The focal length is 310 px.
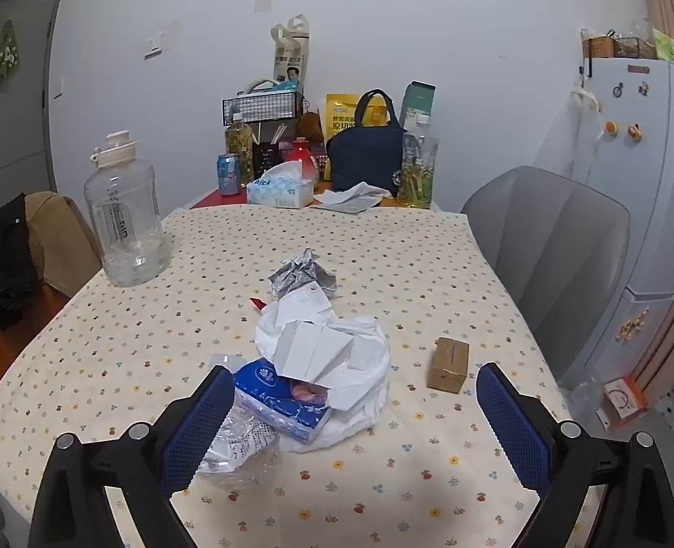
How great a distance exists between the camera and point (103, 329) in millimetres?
302

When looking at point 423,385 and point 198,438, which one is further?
point 423,385

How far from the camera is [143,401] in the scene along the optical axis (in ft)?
0.74

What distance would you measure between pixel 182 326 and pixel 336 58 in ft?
3.32

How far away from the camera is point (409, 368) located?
0.912 feet

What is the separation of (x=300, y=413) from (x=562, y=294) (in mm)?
634

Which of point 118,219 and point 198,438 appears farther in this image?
point 118,219

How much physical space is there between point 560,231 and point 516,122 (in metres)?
0.64

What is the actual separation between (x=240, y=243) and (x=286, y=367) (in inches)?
13.67

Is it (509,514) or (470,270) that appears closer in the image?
(509,514)

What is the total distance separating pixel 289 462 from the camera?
19.2 centimetres

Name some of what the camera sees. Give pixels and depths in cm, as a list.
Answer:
- tabletop [107, 362]: 25.7 cm
- crumpled foil ball [302, 275]: 33.6 cm
- small cardboard box [448, 364]: 24.7 cm
- blue tissue pack [280, 401]: 19.7 cm
- white plastic bag [367, 413]: 20.0 cm

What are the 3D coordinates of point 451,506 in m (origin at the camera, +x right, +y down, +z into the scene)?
(0.078, 0.163, 0.156)

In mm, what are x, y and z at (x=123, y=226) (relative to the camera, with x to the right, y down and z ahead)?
(-309, -70, 357)

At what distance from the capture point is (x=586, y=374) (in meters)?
0.77

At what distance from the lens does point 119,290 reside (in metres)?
0.38

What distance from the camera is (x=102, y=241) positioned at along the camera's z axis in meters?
0.35

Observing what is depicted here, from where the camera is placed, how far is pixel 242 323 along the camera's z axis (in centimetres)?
33.2
